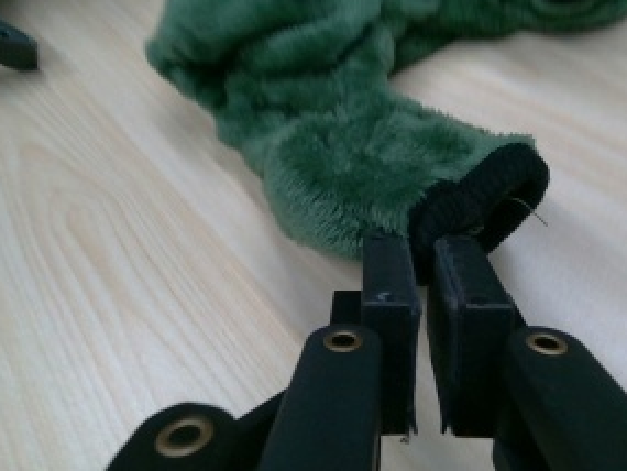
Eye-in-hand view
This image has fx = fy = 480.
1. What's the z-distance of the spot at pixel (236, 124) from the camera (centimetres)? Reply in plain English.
Around 18 centimetres.
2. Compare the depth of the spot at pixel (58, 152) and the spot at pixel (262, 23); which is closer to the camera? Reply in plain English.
The spot at pixel (262, 23) is closer to the camera.
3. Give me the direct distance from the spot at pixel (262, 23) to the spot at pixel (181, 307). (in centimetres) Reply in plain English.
10 centimetres
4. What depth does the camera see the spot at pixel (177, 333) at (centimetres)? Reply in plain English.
16 centimetres.
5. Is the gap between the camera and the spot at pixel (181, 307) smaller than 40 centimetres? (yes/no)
yes
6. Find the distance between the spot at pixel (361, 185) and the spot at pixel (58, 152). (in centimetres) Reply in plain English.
My estimate is 16 centimetres.
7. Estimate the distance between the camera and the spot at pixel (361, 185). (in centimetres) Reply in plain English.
Its depth is about 12 centimetres.
